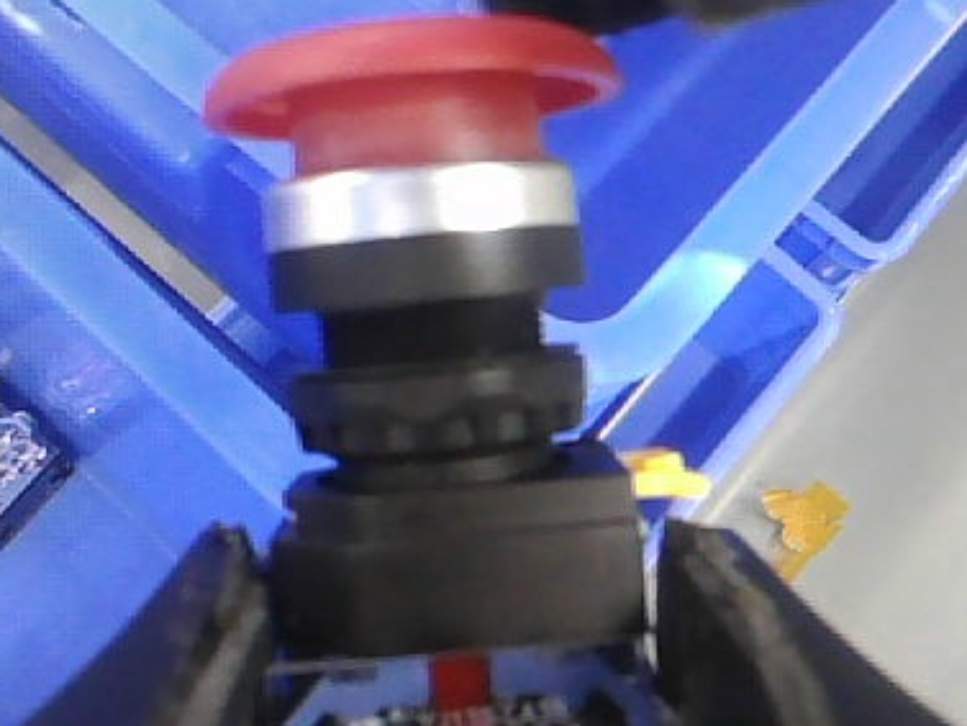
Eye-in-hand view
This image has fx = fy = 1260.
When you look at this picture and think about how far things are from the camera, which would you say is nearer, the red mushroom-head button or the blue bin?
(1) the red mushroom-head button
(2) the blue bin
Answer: 1
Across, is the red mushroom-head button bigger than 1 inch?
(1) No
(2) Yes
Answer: 1
